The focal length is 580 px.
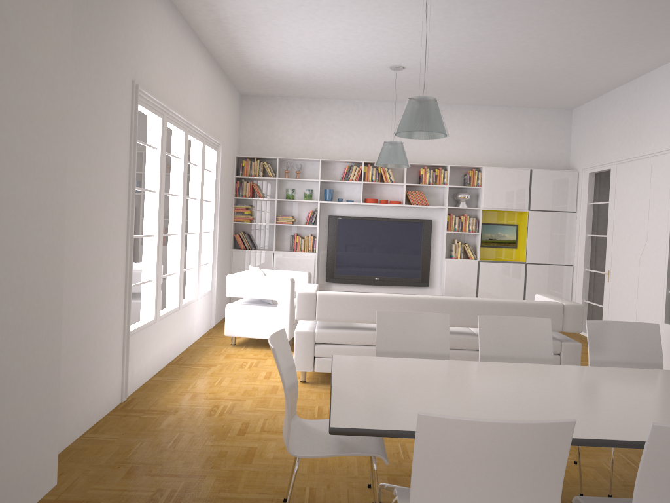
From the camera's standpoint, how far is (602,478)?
355 cm

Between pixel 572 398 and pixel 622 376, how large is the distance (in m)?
0.66

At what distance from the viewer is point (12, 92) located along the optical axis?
256cm

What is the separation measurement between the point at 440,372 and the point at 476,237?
6522 mm

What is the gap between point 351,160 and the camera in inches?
357

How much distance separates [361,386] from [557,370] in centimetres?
122

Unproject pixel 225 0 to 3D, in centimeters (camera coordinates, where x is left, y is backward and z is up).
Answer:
(102, -538, 221)

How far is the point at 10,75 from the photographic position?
254 cm

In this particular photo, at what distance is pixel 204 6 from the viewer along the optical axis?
5555mm

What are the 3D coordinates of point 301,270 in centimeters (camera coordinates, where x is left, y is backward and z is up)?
(53, -909, -48)

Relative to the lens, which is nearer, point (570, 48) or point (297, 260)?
point (570, 48)

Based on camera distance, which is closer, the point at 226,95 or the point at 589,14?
the point at 589,14

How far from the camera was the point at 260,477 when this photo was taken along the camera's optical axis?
3352 millimetres

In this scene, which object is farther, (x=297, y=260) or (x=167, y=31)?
(x=297, y=260)

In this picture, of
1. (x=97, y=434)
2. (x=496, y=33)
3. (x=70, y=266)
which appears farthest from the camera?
(x=496, y=33)

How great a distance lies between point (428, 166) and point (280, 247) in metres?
2.72

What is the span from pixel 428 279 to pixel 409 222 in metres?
0.97

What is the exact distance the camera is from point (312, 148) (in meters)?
9.42

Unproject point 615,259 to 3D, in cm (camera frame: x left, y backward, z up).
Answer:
(-374, -773, -26)

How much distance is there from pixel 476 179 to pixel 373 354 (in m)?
4.70

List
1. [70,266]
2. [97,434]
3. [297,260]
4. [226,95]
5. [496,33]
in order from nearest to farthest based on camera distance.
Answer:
[70,266] < [97,434] < [496,33] < [226,95] < [297,260]

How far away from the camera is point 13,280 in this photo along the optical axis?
8.65 feet

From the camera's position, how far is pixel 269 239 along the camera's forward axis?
30.7 feet
